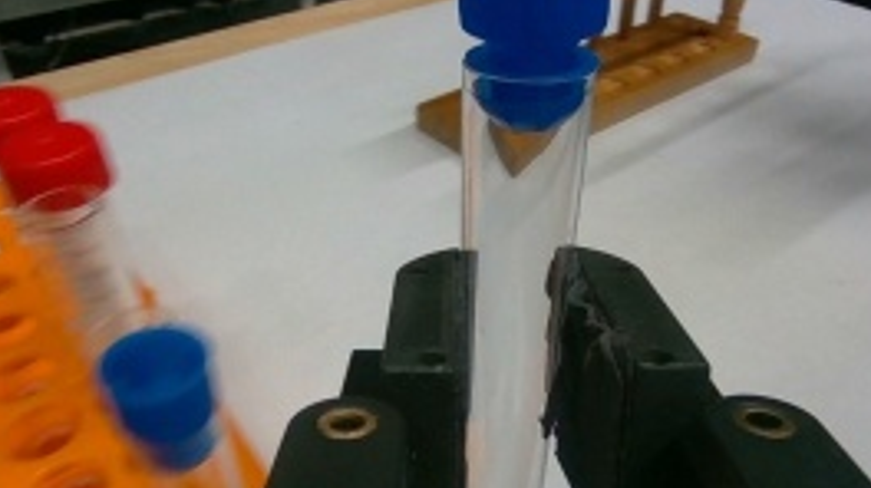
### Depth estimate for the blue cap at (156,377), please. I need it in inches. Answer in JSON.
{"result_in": 4.2}

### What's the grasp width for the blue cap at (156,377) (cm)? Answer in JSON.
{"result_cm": 1.3}

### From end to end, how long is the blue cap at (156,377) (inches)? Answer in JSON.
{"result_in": 0.9}

